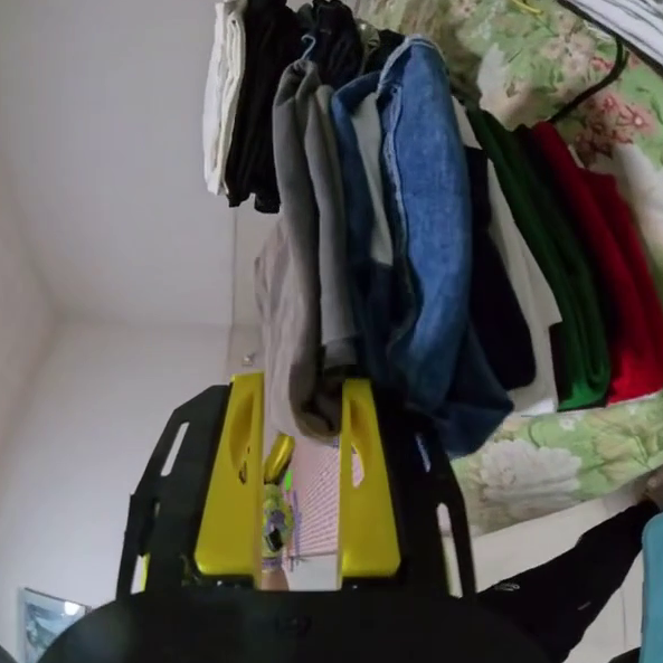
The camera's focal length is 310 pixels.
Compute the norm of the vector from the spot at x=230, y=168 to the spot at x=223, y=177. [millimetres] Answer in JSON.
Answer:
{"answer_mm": 22}
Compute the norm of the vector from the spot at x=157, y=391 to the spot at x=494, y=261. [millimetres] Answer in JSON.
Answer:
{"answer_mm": 2434}
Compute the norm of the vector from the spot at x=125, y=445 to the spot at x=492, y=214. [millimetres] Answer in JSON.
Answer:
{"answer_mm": 2362}
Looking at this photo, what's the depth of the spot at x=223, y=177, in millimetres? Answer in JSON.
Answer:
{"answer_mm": 476}
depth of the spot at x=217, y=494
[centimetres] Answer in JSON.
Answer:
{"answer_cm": 6.6}
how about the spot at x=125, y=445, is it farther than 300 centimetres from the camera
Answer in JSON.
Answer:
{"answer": false}
